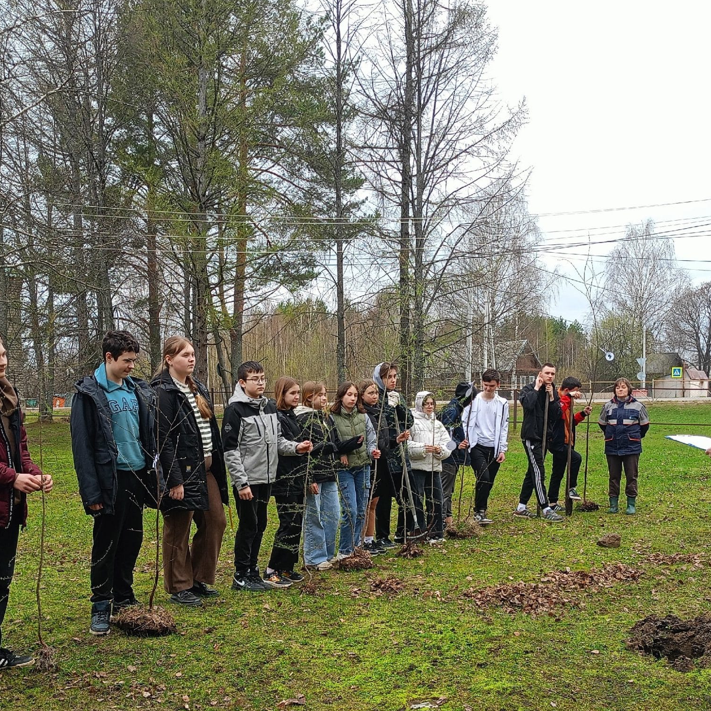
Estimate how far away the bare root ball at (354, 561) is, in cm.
764.5
